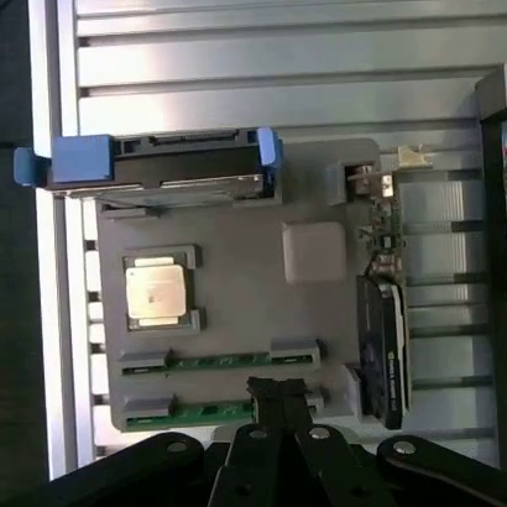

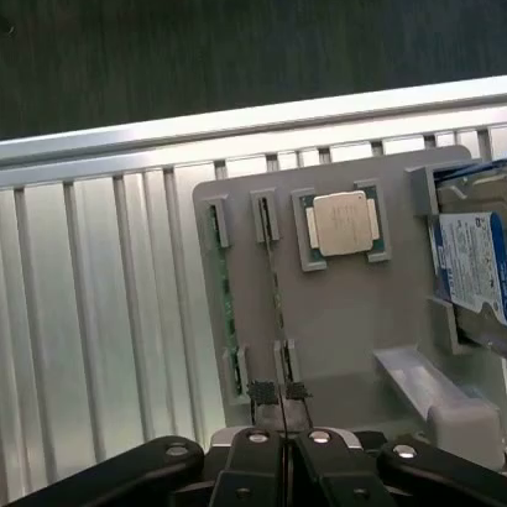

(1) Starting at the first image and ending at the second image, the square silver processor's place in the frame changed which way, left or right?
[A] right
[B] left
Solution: [A]
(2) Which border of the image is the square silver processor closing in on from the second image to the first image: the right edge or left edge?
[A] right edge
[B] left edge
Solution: [B]
